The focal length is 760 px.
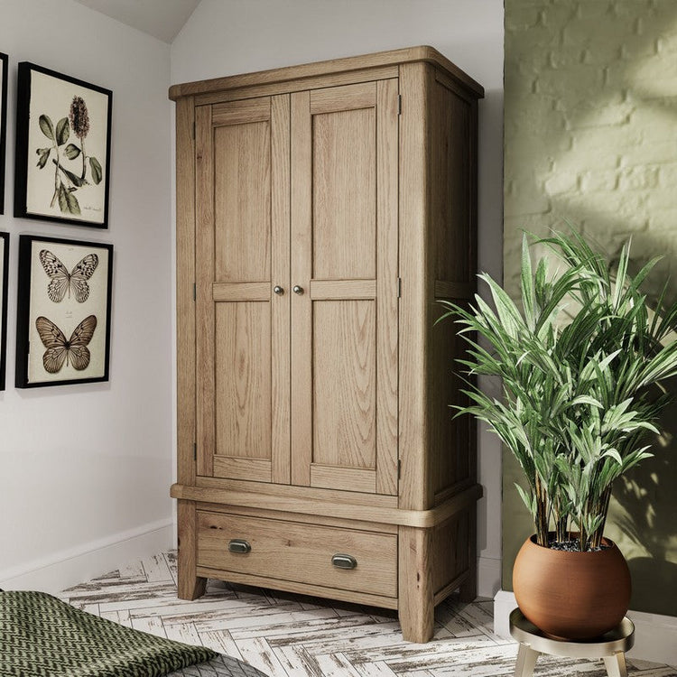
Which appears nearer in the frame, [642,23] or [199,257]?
[642,23]

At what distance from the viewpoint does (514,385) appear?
2191 mm

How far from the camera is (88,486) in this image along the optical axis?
3268mm

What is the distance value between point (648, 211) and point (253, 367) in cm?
149

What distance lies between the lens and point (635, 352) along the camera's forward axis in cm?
226

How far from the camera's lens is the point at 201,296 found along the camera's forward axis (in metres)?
2.98

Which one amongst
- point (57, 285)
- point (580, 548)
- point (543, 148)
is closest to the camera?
point (580, 548)

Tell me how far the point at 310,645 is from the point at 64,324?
1.60m

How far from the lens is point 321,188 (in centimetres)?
274

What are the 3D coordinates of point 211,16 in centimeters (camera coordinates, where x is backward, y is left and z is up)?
(-364, 61, 155)

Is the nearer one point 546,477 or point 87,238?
point 546,477

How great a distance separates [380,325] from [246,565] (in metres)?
1.07

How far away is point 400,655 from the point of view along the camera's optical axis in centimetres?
248

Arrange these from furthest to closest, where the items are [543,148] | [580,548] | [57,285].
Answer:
1. [57,285]
2. [543,148]
3. [580,548]

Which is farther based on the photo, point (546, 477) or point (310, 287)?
point (310, 287)

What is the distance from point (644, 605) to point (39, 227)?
2617 mm

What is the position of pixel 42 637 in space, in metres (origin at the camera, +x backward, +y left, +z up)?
(-1.17, 0.46, -0.46)

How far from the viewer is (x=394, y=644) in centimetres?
256

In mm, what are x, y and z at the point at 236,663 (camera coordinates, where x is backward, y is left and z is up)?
(-1224, 164, -526)

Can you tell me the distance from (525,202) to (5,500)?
7.31ft

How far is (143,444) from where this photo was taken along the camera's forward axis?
11.7 ft

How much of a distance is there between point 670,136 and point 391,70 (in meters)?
0.93

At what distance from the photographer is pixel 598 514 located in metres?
2.16
